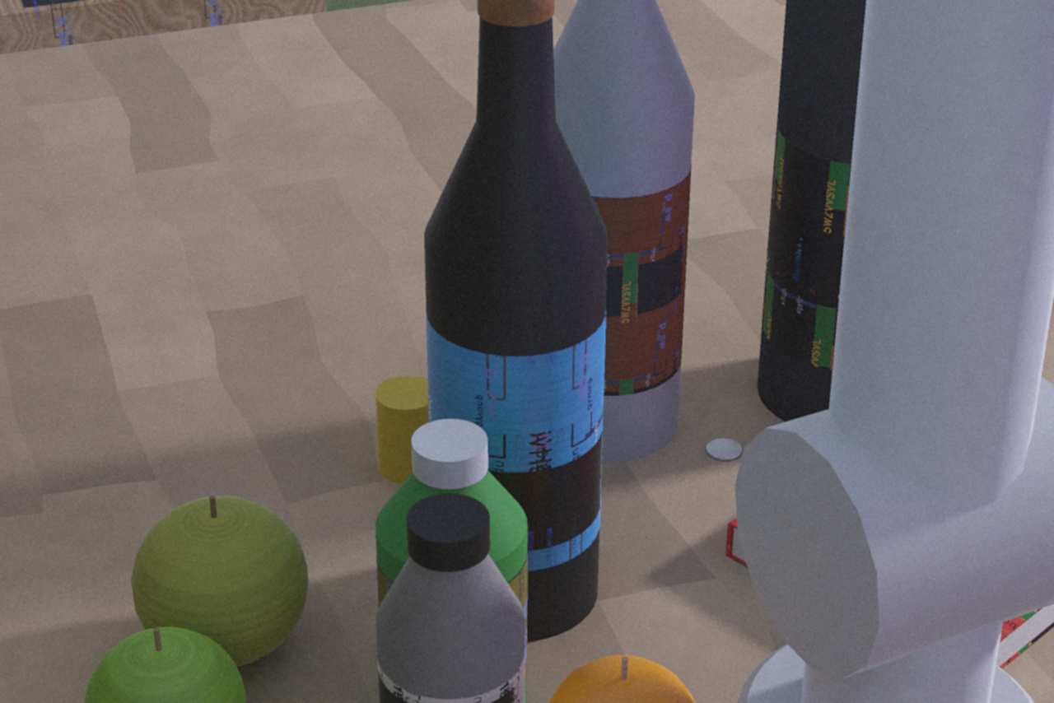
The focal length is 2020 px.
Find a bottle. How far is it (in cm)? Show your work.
Pixel: (450, 613)
Endpoints: (384, 598), (516, 598)
Span in pixels = 516 - 384 = 132 px
True span ≈ 4.8 cm
Distance = focal length · true span / span in pixels = 2020 · 4.8 / 132 = 73.5 cm
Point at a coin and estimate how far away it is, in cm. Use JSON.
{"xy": [724, 449], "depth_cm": 102.8}
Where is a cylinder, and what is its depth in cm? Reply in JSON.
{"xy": [399, 423], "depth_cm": 98.6}
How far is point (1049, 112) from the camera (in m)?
0.636
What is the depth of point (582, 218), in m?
0.815
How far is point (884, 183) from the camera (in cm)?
66.2
